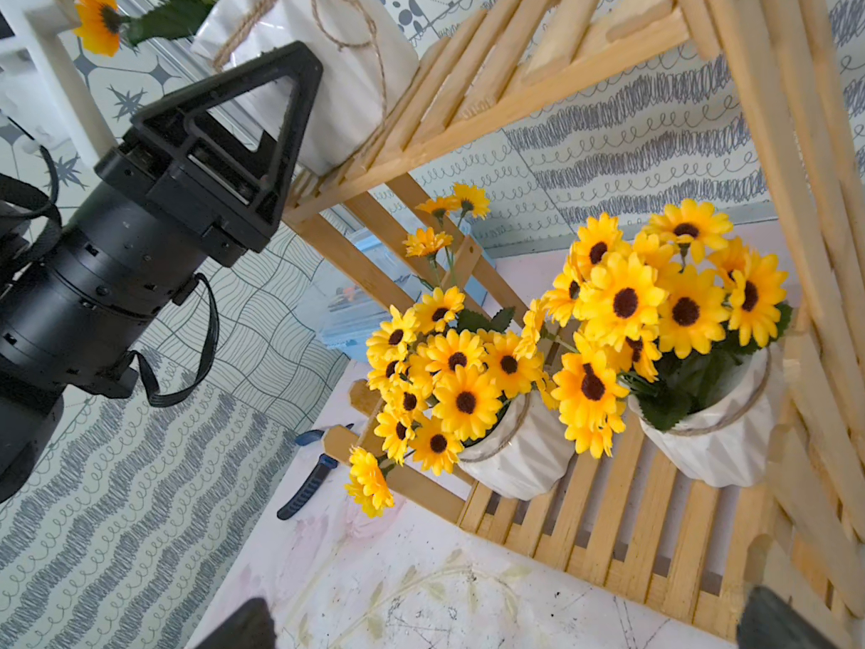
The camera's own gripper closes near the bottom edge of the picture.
Question: In this image, is the white ribbed sunflower pot seen at (713, 443) less than 100 mm from the tips of the fingers? True or false?
Answer: False

